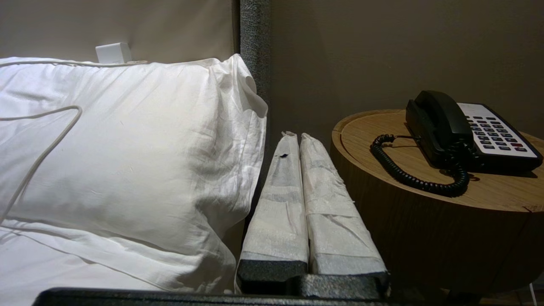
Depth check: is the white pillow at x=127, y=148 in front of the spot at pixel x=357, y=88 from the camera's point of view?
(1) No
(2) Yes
2
